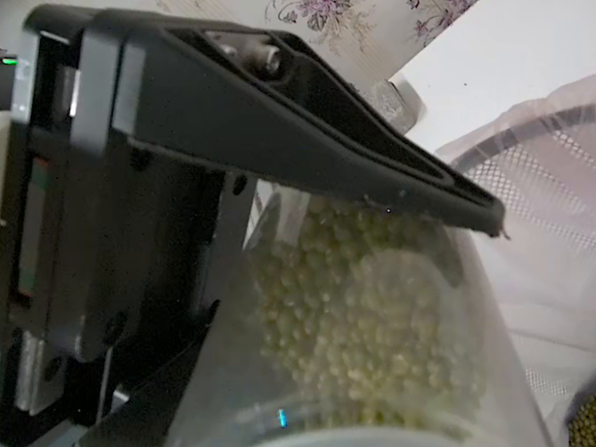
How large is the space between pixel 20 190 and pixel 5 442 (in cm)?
5.7

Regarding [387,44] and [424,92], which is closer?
[424,92]

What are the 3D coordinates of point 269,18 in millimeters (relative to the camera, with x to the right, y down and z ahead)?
(-30, -225, 684)

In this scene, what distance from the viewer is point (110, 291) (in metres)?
0.141

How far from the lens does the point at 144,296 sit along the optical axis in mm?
153

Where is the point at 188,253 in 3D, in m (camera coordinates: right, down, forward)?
(-0.028, 0.006, 0.164)

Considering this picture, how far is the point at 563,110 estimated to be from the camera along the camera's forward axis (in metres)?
0.243

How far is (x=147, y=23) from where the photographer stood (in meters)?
0.119

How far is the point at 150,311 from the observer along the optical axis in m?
0.158

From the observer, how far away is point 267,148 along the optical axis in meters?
0.120

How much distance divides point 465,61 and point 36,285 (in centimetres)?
59.9

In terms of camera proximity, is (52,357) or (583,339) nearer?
(52,357)

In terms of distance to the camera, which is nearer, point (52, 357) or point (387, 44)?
point (52, 357)

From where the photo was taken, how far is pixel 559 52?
0.572 m

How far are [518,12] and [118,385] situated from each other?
1.988 feet

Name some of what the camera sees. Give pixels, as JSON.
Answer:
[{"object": "tilted jar", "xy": [359, 329]}]

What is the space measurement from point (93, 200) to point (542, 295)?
26.5cm

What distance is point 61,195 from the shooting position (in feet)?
0.427
